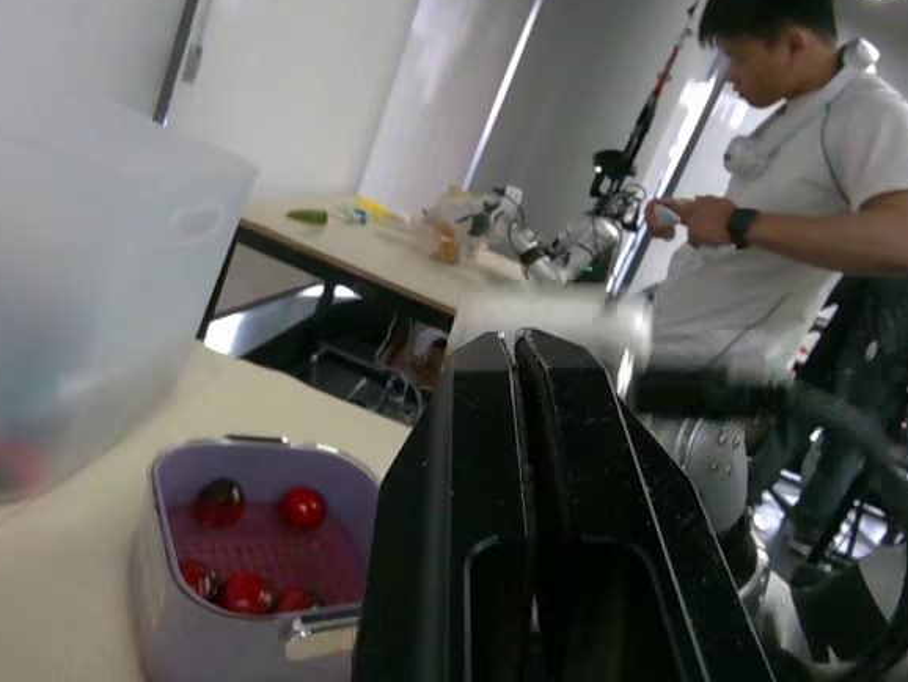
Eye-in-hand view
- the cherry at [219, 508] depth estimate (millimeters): 384
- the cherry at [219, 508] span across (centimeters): 3.1
